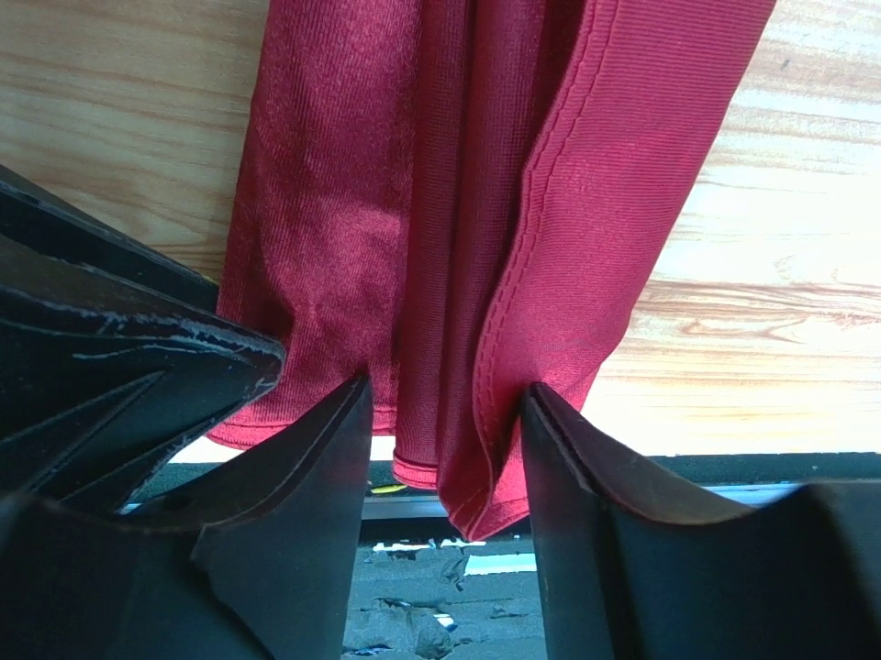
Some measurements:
1. Is the gripper going to be short of the cloth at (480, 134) even after moving 2.9 cm in the direction it points? Reply YES or NO.
NO
